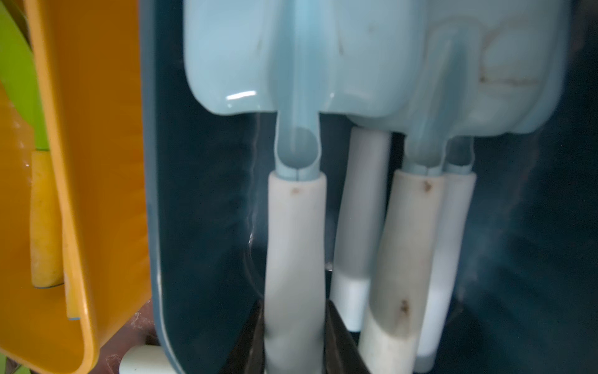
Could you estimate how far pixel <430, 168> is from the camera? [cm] About 7.5cm.
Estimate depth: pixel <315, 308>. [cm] About 7.2cm.
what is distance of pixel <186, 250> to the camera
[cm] About 9.8cm.
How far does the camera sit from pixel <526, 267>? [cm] About 9.5cm.
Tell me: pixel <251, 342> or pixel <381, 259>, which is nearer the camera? Pixel <251, 342>.
